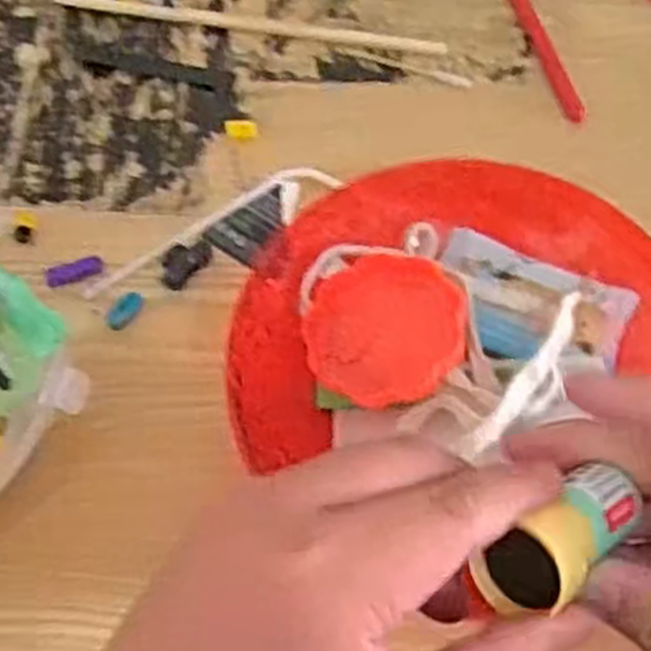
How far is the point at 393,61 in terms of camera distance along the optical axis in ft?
1.779

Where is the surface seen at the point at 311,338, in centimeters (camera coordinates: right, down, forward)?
(-0.6, 0.6, 44.5)

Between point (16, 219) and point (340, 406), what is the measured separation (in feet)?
0.632

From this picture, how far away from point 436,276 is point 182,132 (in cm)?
16.9

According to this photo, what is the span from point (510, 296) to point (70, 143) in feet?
0.803

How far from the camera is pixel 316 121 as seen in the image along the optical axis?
1.714ft

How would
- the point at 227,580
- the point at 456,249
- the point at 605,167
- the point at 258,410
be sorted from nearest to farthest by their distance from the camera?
the point at 227,580 < the point at 258,410 < the point at 456,249 < the point at 605,167

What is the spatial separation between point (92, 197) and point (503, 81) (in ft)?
0.762

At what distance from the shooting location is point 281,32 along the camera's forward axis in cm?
54.9

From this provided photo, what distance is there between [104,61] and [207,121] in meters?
0.074

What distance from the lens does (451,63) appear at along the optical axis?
1.774ft

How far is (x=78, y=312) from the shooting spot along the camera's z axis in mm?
467

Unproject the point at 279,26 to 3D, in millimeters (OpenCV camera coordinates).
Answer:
(-26, -170, 552)

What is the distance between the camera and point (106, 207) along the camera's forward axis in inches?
19.68

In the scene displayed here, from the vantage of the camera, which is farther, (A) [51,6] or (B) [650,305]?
(A) [51,6]

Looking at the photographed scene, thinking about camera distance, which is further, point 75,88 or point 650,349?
point 75,88

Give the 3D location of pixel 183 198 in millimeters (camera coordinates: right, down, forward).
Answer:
(-73, -65, 502)

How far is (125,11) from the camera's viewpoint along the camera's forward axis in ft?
1.830

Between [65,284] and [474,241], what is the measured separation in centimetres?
19.9

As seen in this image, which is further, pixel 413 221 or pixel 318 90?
pixel 318 90

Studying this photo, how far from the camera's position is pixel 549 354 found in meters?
0.419

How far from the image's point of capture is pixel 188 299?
1.547 ft

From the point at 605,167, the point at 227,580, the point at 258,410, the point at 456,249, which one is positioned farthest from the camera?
the point at 605,167
